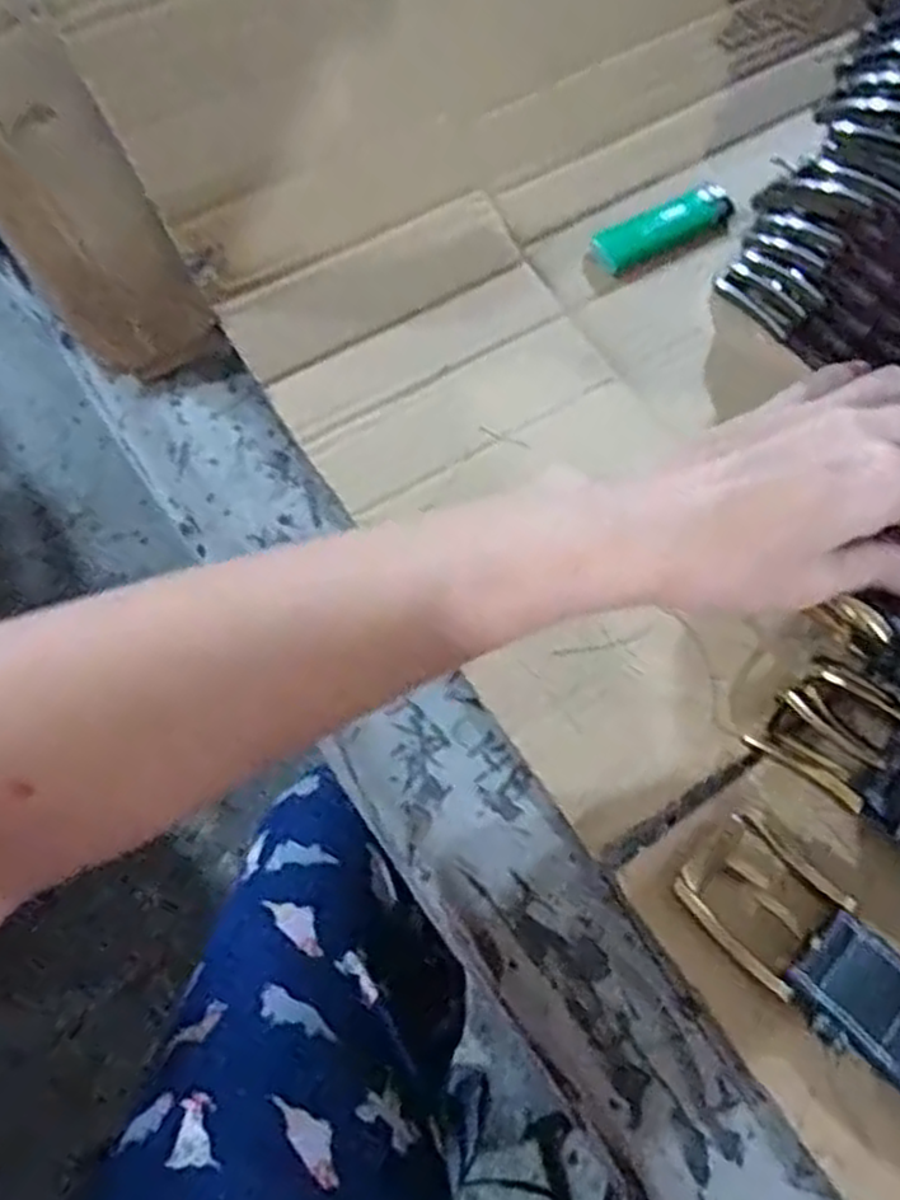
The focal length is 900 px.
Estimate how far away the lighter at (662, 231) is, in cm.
47.4
